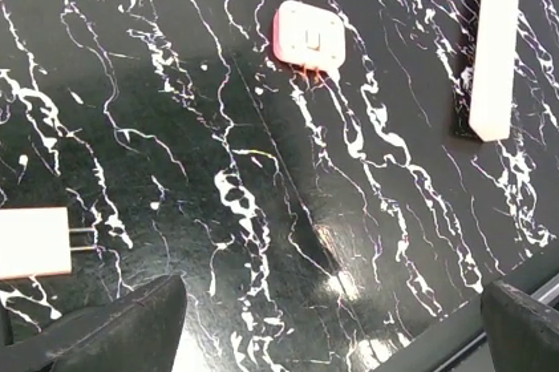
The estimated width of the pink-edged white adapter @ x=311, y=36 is 0.069 metres.
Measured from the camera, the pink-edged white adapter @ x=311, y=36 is 0.465 metres away.
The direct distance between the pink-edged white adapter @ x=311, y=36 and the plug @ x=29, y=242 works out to 0.286 metres.
